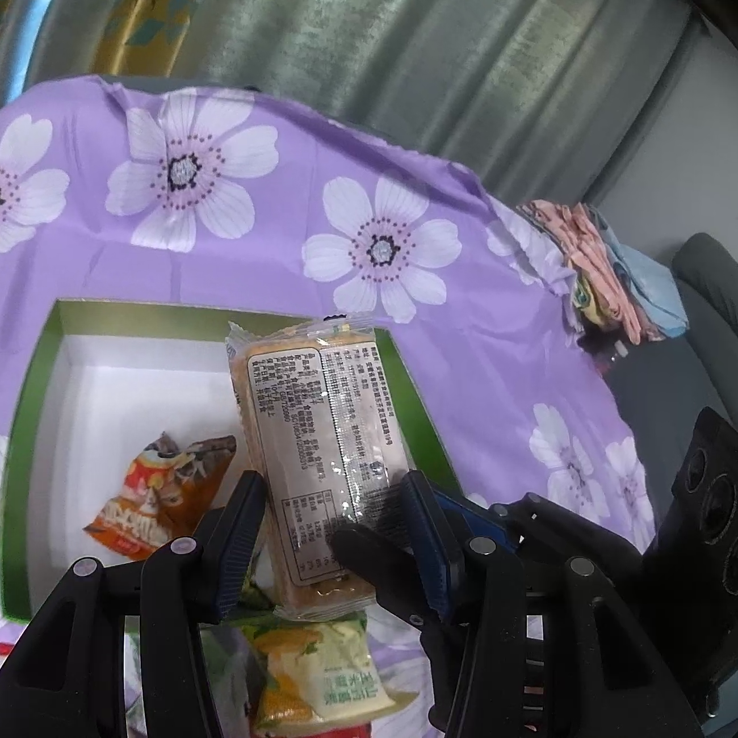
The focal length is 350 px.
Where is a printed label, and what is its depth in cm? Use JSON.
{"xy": [330, 434], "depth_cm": 12.0}
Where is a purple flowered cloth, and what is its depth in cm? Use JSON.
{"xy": [222, 198], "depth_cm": 37.7}
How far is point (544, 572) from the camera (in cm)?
6.6
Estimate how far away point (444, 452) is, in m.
0.232
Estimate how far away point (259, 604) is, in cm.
14.9
